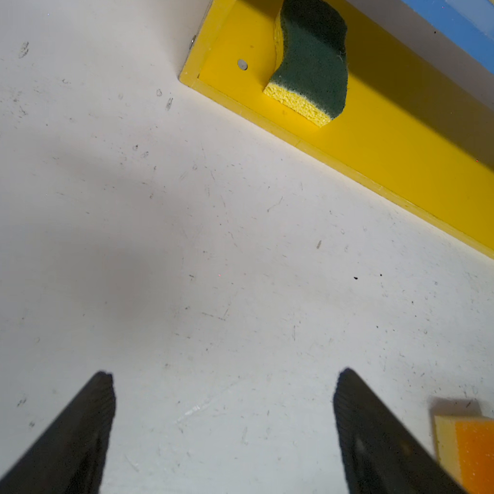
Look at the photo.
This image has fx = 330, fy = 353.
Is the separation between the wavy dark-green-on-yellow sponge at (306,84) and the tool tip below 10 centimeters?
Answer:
no
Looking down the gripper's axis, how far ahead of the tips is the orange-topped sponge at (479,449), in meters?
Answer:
0.075 meters or so.
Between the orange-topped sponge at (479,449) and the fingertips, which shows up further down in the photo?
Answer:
In the photo, the orange-topped sponge at (479,449) appears further down.
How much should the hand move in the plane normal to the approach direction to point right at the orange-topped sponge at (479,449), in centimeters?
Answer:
Go 19.3 centimeters right and 17.7 centimeters down.
